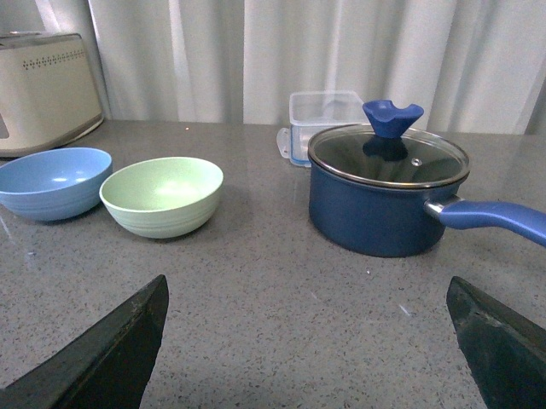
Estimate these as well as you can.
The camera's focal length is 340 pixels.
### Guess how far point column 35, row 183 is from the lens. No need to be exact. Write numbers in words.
four hundred fifty-six millimetres

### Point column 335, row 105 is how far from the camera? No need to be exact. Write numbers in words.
seven hundred twenty-eight millimetres

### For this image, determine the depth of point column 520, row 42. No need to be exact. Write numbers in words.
six hundred thirty-one millimetres

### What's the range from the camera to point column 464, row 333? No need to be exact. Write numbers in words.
ninety-two millimetres

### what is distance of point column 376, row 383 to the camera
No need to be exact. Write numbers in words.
two hundred forty millimetres

